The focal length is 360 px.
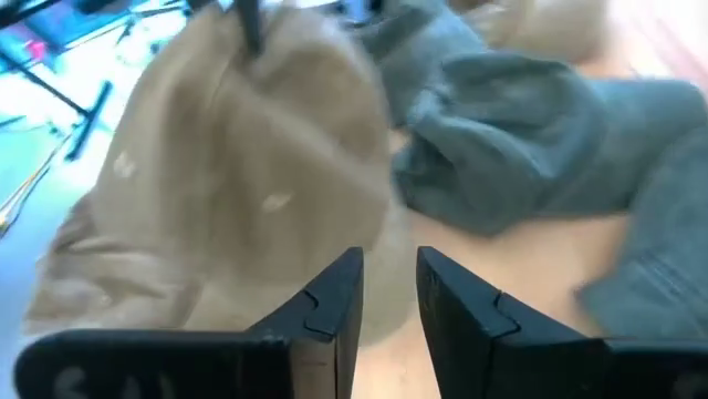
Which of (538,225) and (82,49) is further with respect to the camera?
(82,49)

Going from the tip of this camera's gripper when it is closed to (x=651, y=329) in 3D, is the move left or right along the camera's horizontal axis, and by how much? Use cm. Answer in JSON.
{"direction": "right", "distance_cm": 17.2}

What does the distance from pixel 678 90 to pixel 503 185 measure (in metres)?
0.161

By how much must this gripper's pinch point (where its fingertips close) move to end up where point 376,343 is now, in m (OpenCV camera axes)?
(0.007, 0.105, 0.208)

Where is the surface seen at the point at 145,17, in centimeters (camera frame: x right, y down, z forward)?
(-177.0, -155.2, 296.0)

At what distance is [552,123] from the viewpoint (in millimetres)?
294

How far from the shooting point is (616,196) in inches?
11.60

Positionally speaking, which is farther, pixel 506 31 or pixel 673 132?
pixel 506 31

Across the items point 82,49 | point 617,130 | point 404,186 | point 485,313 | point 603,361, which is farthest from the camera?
point 82,49

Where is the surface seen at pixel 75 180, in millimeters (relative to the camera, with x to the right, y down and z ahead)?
(-1810, -149, 2278)

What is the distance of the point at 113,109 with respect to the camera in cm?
255.6

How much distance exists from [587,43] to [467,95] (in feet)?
0.611

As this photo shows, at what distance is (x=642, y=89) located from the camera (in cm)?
29.2

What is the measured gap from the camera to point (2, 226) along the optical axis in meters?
2.288

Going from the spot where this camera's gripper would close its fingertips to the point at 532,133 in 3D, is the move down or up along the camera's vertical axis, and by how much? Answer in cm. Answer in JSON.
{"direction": "up", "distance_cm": 7.7}

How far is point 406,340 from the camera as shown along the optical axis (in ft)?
1.016

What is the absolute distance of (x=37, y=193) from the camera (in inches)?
92.75

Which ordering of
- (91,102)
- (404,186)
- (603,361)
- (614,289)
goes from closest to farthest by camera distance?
(603,361) < (614,289) < (404,186) < (91,102)

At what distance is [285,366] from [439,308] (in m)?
0.056

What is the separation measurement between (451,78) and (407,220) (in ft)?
0.460

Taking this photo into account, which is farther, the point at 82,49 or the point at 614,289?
the point at 82,49

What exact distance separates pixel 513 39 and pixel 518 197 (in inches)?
8.27

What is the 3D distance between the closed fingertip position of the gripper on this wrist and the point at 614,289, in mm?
226

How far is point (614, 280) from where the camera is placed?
0.838ft

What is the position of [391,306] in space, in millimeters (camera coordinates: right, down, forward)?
(30, 91, 318)

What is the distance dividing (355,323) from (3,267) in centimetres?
291.1

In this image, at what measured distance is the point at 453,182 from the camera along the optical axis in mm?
314
